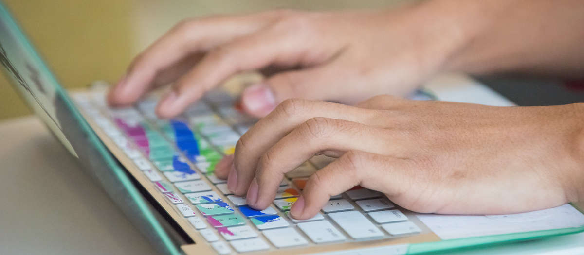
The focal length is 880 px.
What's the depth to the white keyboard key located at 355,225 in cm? roughly 43 centimeters
